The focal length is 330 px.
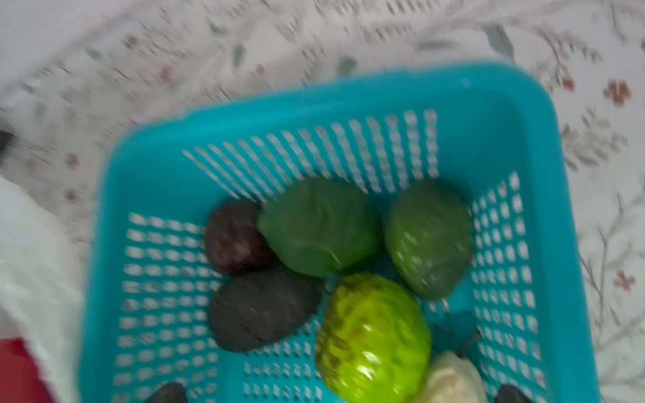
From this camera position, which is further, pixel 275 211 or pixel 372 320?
pixel 275 211

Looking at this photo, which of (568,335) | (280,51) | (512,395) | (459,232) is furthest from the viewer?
(280,51)

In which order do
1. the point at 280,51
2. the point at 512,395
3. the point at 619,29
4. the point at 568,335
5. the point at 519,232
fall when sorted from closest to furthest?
the point at 512,395 → the point at 568,335 → the point at 519,232 → the point at 619,29 → the point at 280,51

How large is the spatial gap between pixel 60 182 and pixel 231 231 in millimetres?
283

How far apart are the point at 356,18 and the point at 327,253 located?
0.709 feet

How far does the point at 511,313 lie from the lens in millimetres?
163

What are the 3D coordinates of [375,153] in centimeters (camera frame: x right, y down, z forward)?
(3.5, -2.8, 21.2)

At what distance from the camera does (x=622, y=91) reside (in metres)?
0.22

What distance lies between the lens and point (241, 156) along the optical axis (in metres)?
0.23

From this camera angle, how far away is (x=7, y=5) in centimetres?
42.7

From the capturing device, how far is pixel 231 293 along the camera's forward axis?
0.770ft

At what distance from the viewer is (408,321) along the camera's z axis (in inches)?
7.27

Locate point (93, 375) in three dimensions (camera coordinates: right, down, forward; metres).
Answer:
(-0.134, 0.096, 0.193)

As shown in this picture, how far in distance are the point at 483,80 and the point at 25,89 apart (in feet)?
1.86

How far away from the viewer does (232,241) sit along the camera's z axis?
24.0 cm

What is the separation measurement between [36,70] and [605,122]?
0.65 m

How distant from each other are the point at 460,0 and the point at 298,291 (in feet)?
0.85

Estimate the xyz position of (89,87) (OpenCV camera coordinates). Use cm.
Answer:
(-27.8, -12.6, 41.5)

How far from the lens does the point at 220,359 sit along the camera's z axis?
0.27 m

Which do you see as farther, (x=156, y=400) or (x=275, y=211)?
(x=275, y=211)

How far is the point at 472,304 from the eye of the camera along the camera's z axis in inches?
8.75

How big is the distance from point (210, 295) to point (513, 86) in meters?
0.25

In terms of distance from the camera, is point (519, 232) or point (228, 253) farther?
point (228, 253)
